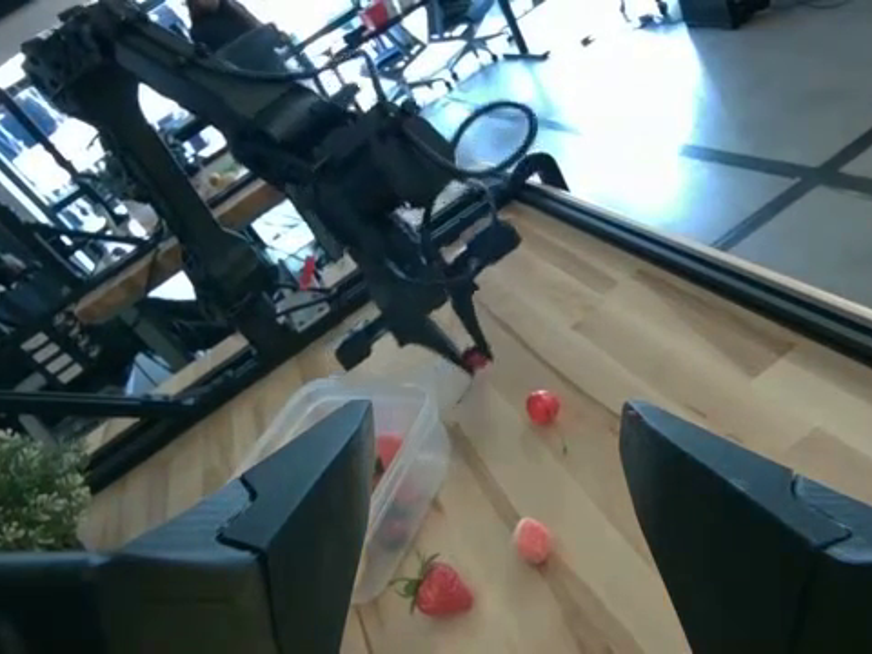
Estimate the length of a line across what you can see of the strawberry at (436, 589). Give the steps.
Real size ≈ 3.7 cm
Edge pixels: (411, 608), (458, 574)
Size in pixels = √((458 - 411)² + (608 - 574)²) = 58 px
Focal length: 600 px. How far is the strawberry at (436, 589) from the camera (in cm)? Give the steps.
Distance = focal length × real size / size in pixels = 600 × 3.7 / 58 = 38.3 cm
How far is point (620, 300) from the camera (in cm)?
52.3
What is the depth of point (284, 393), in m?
0.694
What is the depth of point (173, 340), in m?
1.855
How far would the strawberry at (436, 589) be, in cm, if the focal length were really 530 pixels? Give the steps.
Distance = focal length × real size / size in pixels = 530 × 3.7 / 58 = 33.8 cm
